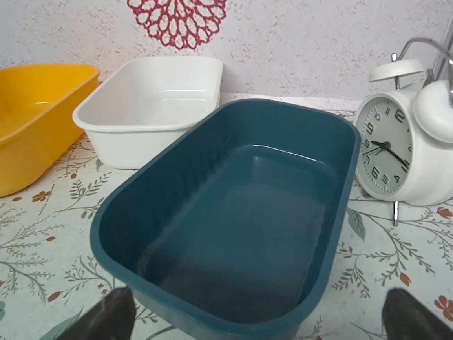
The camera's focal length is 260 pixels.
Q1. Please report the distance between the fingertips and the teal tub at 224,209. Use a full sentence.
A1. From the end effector fingertips to the teal tub it is 18.7cm.

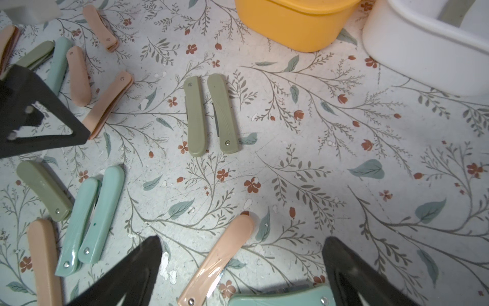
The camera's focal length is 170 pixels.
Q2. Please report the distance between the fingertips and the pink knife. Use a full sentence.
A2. From the end effector fingertips to the pink knife it is 9.3cm.

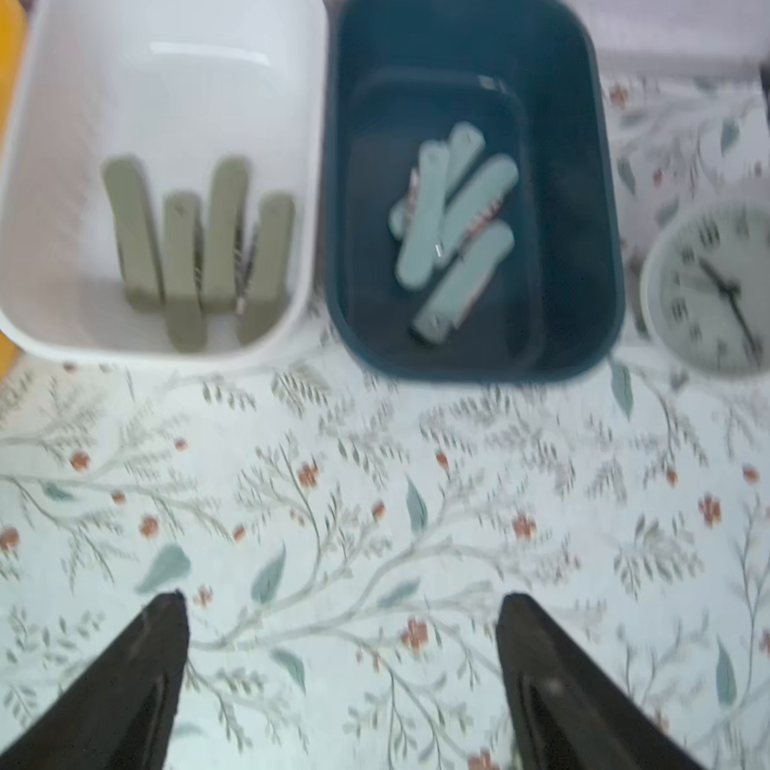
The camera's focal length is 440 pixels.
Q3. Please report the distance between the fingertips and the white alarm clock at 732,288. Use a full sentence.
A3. From the end effector fingertips to the white alarm clock at 732,288 it is 28.9cm.

